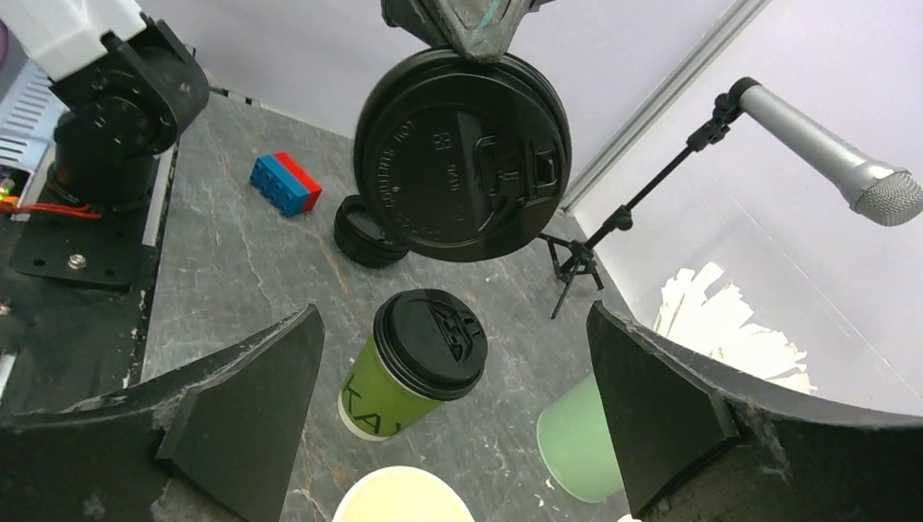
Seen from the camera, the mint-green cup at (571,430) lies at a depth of 460 millimetres.
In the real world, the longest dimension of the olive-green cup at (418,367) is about 128 millimetres.
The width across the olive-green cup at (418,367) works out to 81 millimetres.
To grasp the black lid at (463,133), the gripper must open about 82 millimetres.
